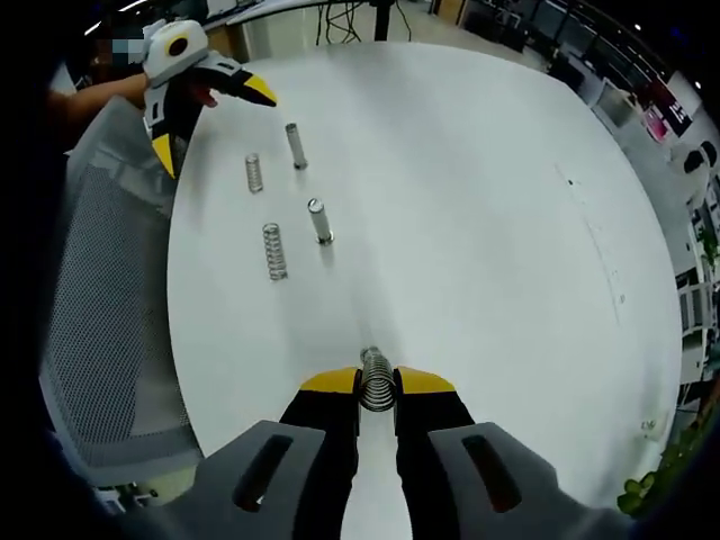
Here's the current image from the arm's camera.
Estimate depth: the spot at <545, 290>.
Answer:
The spot at <545, 290> sits 21.0 cm from the camera.
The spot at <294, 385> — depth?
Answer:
The scene depth at the spot at <294, 385> is 17.3 cm.
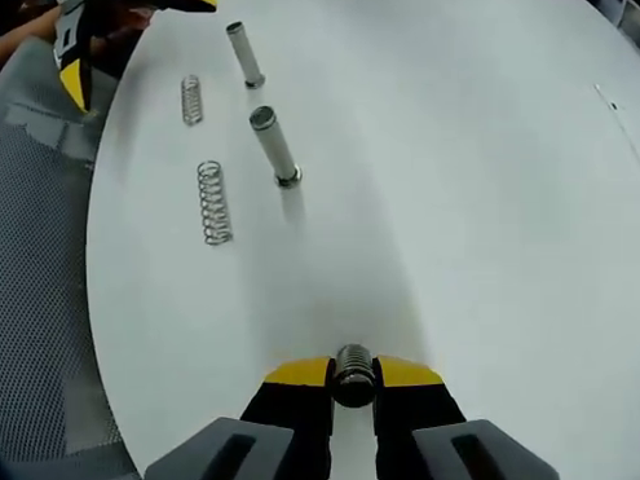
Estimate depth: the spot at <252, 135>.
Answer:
The spot at <252, 135> sits 17.3 cm from the camera.
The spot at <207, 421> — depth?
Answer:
The scene depth at the spot at <207, 421> is 12.6 cm.
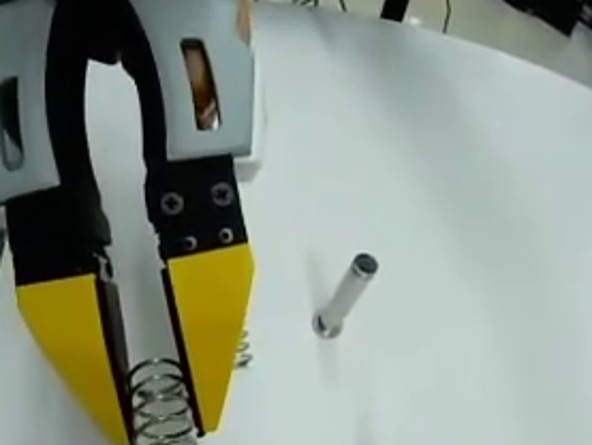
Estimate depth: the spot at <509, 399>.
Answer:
The spot at <509, 399> sits 24.0 cm from the camera.
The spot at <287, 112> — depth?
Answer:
The scene depth at the spot at <287, 112> is 35.4 cm.
